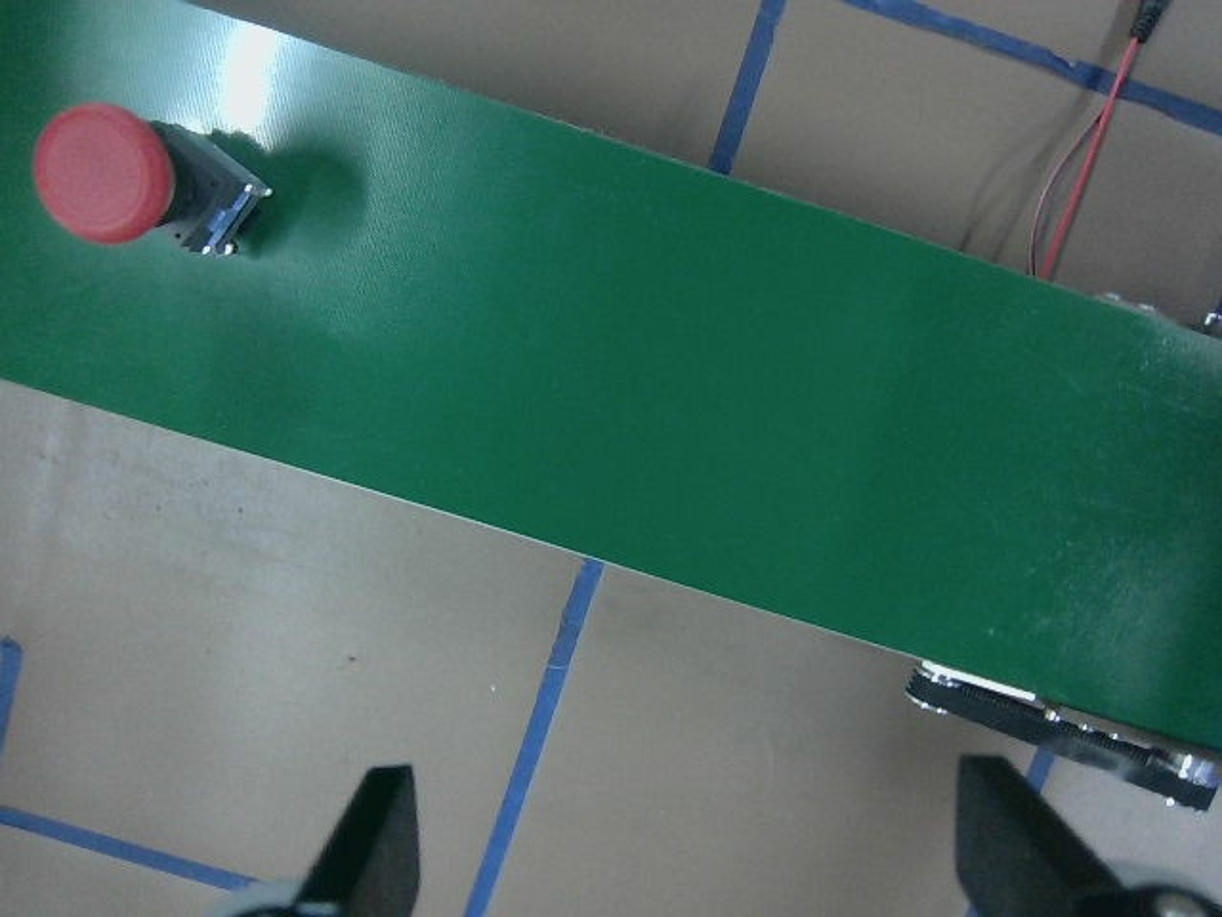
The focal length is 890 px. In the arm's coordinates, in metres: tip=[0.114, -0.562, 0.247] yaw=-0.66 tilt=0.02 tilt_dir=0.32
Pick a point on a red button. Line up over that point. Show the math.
Red button: pixel (104, 172)
Going straight down, the gripper lands at: (641, 568)
Gap right in the image ≈ -0.164 m
Gap up in the image ≈ 0.138 m
Image right, in the arm's axes = (cos(yaw), sin(yaw)) = (cos(-0.66), sin(-0.66)) = (0.790, -0.613)
Image up, in the arm's axes = (-sin(yaw), cos(yaw)) = (0.613, 0.790)
Move = gap right * image right + gap up * image up = -0.164 * (0.790, -0.613) + 0.138 * (0.613, 0.790) = (-0.045, 0.210) m
Goal = tip + move = (0.114, -0.562) + (-0.045, 0.210) = (0.069, -0.352) m
Length of the move = sqrt((-0.045)^2 + 0.210^2) = 0.215 m
Lined up to begin with (within 0.02 m)? 0.215 >= 0.02, so no
